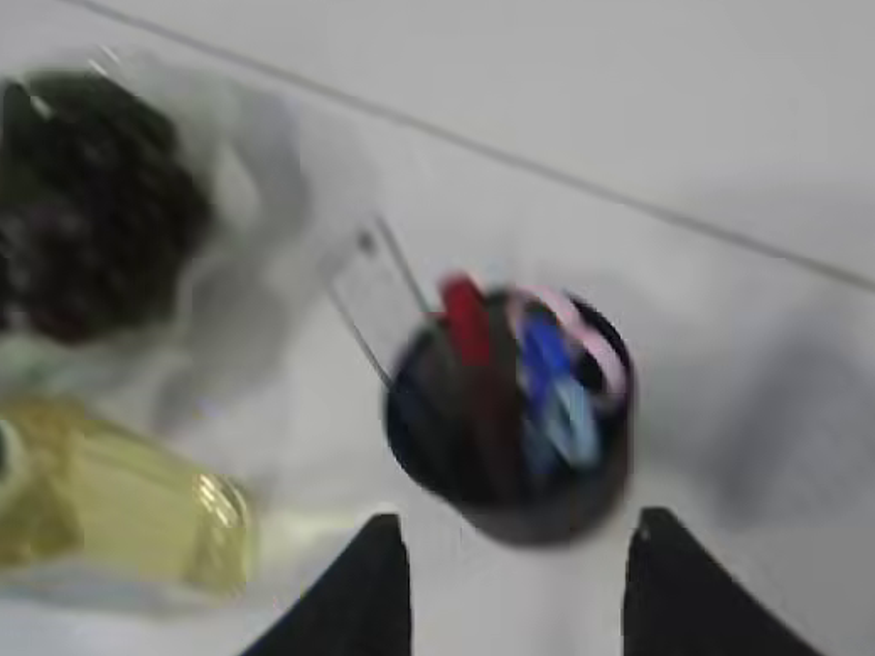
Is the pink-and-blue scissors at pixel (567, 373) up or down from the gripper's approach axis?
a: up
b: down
b
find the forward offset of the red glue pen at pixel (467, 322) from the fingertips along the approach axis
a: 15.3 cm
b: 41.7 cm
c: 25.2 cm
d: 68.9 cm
a
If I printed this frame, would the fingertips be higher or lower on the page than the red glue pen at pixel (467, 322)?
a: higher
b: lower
b
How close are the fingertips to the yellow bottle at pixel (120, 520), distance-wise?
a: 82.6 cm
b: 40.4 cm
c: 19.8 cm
c
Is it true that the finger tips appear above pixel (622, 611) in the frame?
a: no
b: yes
b
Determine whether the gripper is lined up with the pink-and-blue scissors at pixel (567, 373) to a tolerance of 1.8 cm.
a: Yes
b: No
b
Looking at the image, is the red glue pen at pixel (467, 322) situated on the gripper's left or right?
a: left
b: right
a
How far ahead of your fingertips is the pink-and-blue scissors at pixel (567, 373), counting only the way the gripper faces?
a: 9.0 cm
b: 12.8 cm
b
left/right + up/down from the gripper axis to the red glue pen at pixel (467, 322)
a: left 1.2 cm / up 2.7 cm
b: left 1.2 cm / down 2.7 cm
b
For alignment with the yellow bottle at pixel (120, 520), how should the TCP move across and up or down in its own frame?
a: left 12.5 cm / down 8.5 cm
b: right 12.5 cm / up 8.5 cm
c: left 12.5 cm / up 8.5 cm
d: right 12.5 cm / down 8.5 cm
a
